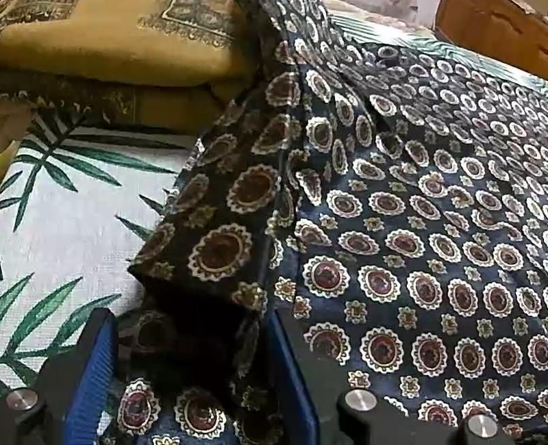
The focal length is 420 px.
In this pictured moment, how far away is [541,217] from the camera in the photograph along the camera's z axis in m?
0.21

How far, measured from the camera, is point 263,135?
13.7 cm

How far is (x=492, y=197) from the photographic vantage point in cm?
20.9

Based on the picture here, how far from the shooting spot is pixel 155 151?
18.5 centimetres

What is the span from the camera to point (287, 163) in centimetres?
13.6

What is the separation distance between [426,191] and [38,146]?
0.598 ft

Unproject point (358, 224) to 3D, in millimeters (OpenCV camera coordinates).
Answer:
(33, 1, 165)

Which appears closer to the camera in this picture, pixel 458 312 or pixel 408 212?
pixel 458 312

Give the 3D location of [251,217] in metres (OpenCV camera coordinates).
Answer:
(-0.006, -0.001, 0.114)

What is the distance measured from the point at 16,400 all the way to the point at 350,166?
162 mm

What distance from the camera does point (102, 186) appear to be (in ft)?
0.53

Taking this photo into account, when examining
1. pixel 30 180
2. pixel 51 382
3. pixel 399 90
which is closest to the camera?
pixel 51 382

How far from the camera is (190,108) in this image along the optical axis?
18.3 cm

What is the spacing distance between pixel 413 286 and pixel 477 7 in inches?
87.28

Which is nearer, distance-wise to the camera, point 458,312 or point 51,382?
point 51,382

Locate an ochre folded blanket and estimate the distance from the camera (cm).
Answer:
(120,31), 16.2 cm

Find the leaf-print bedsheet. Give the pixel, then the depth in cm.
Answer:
[58, 237], 14.0 cm

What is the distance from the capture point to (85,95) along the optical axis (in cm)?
17.2

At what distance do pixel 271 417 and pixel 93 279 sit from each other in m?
0.07
